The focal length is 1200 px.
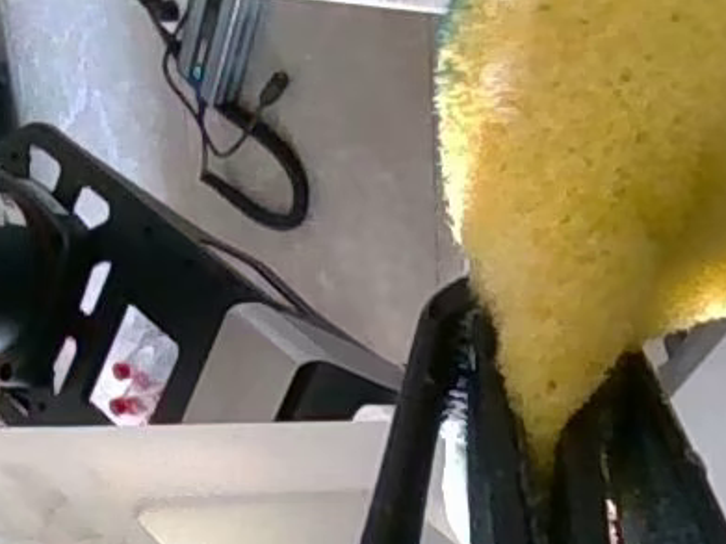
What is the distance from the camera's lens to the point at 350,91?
1.781 metres

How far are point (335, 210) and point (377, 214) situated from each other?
0.099 metres

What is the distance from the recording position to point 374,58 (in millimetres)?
1729

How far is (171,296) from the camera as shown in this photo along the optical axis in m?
0.581

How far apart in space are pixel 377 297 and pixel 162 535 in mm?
1523

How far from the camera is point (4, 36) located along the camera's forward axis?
2.434m

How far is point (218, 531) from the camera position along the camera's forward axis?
355 mm

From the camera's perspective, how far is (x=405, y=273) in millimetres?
1791

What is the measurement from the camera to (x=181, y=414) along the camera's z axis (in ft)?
1.846

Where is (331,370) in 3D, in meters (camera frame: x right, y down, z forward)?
(-0.014, 0.043, 0.515)

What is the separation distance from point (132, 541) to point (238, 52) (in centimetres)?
166.4

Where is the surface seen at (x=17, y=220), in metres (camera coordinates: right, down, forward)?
(-0.176, -0.026, 0.623)

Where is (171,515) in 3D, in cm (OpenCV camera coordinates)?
(-5.4, 6.9, 33.7)

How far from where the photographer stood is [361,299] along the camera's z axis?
1.885 m

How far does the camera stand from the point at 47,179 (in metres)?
0.655
